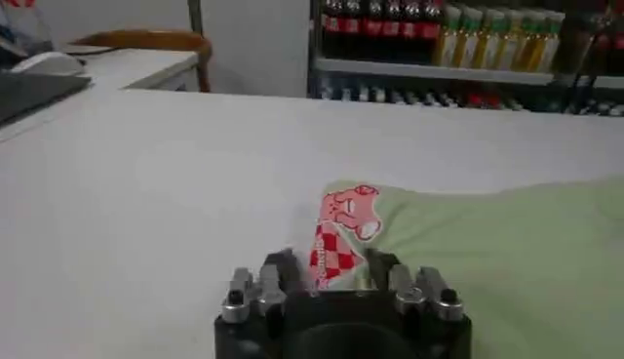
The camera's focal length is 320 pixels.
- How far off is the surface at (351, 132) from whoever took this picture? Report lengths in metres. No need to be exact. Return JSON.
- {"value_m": 0.44}
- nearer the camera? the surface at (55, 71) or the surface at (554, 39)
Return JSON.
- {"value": "surface at (55, 71)"}
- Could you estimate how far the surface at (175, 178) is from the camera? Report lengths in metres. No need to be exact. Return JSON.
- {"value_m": 0.32}
